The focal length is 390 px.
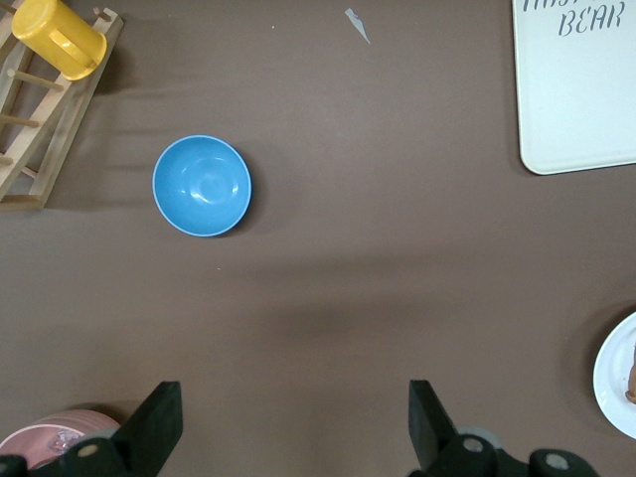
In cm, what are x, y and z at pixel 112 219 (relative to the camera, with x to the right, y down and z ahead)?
(-31.5, -3.6, 57.8)

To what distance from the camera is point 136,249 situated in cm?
58.2

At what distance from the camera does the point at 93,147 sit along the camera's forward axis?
56.3 cm

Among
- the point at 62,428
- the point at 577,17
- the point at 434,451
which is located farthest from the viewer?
the point at 62,428

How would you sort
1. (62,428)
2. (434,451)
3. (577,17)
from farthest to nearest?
(62,428) → (577,17) → (434,451)

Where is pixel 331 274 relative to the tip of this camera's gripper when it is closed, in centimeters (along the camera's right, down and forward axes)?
(2.5, -1.5, 40.7)

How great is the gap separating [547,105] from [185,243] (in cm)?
54.7

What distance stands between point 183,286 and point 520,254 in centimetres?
50.1

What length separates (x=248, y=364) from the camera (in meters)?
0.599

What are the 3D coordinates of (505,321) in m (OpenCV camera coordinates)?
(0.272, 0.116, 0.567)

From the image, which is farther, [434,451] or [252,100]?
[252,100]

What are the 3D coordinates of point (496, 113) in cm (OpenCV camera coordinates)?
(24.0, -17.8, 52.5)

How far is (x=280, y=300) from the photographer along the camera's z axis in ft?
1.907

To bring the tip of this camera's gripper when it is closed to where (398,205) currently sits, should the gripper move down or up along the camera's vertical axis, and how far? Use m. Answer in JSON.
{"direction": "up", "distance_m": 0.116}

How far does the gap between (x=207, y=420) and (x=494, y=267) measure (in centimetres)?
50.6

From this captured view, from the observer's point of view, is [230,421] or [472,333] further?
[230,421]

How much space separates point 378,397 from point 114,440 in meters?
0.535

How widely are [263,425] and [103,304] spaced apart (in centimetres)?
31.7

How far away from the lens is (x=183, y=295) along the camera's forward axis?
58.9 centimetres

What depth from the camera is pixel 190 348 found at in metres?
0.601

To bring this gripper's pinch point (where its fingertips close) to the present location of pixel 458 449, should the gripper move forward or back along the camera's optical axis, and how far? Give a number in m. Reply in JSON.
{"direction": "back", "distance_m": 0.062}

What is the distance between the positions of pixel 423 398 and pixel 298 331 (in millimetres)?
469

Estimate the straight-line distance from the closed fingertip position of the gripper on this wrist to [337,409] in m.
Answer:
0.482

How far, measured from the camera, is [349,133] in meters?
0.540

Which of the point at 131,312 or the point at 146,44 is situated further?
the point at 131,312

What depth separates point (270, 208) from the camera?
562 millimetres

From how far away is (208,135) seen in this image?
55.1 cm
